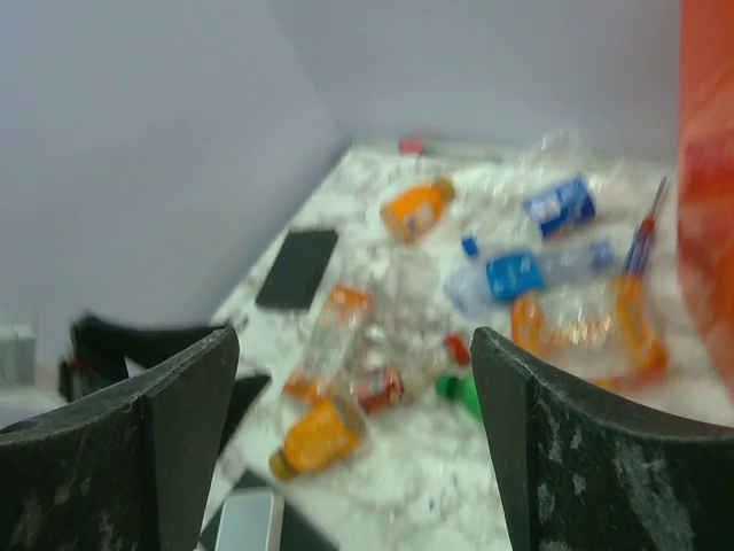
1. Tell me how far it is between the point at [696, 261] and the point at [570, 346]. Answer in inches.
Around 5.4 inches
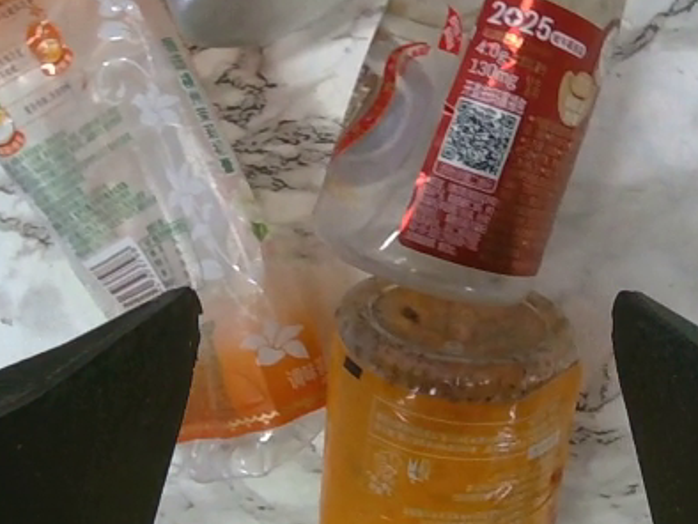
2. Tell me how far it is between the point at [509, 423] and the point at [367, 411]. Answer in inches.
Around 1.2 inches
